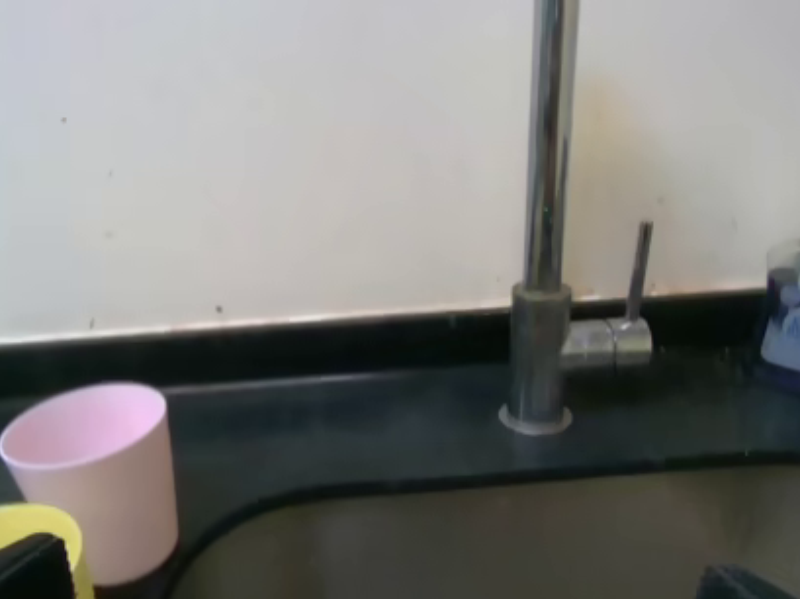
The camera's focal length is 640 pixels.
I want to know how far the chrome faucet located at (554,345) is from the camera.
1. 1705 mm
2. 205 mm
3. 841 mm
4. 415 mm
4
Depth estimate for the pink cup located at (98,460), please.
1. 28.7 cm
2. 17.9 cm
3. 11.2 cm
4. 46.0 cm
1
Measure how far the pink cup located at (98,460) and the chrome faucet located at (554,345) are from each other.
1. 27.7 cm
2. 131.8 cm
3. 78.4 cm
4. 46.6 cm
1
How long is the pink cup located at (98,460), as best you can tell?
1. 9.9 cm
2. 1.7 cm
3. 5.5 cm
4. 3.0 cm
1
